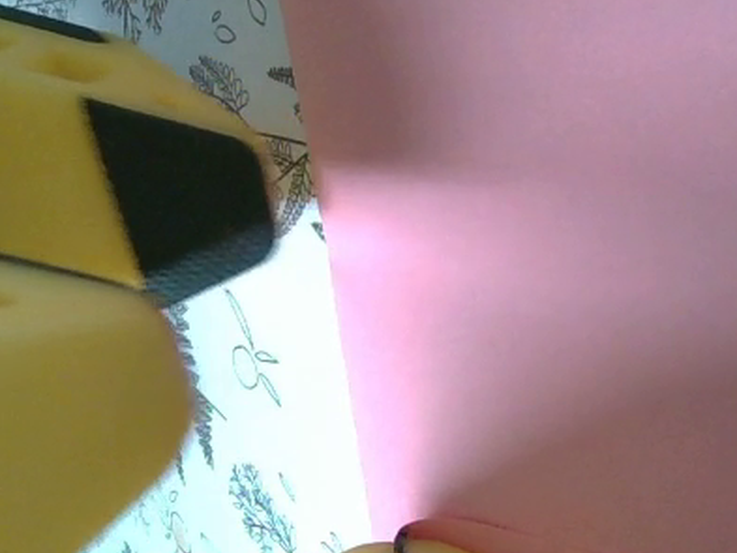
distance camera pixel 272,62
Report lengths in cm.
10.2 cm
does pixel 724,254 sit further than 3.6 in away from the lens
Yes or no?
No
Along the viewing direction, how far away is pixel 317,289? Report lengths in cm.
10.4 cm
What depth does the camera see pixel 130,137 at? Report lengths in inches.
3.2 in
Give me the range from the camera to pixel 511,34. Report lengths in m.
0.068 m
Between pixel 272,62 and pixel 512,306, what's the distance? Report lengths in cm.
5.1 cm
